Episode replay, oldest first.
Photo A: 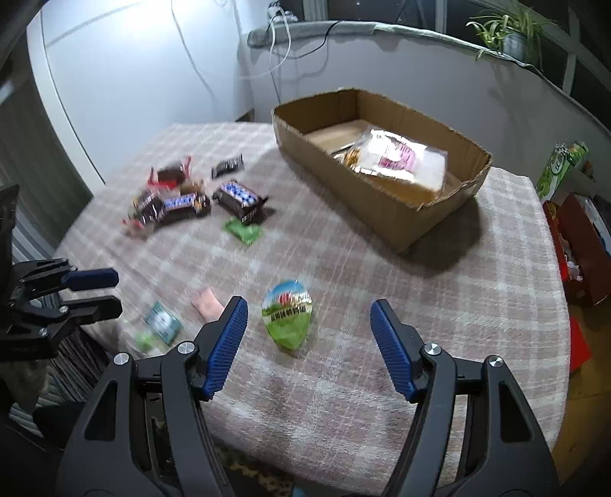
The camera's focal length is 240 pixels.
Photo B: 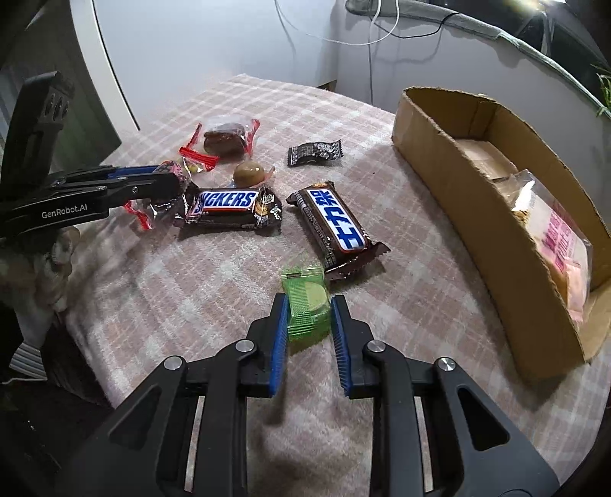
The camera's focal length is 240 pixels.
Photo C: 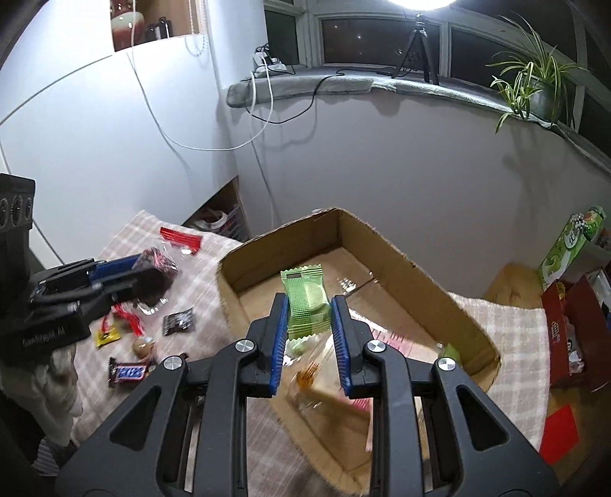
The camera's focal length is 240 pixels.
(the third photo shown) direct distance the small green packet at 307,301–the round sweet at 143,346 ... 0.237 m
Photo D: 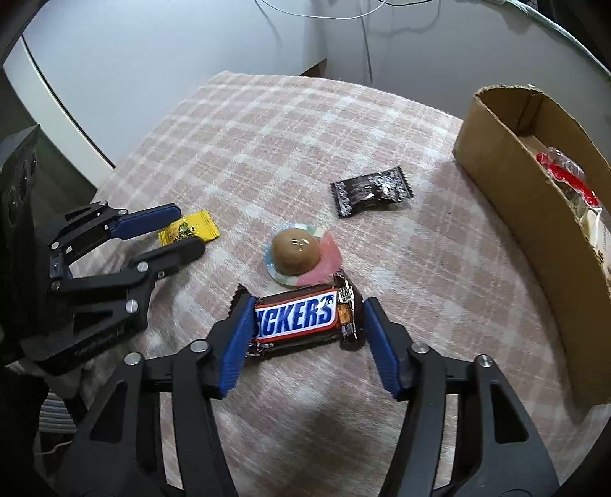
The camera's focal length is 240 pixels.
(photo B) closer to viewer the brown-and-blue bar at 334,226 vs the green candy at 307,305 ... the green candy
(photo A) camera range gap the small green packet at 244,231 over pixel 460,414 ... 0.122 m
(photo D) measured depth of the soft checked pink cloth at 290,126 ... 0.198 m
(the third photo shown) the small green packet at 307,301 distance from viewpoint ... 0.119 m
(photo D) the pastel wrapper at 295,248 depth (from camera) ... 0.126 m
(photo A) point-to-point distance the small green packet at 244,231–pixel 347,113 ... 0.279 m
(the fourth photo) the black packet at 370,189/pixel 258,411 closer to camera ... pixel 258,411
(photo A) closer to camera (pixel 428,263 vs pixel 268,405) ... pixel 268,405
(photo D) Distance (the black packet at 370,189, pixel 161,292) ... 0.161 m
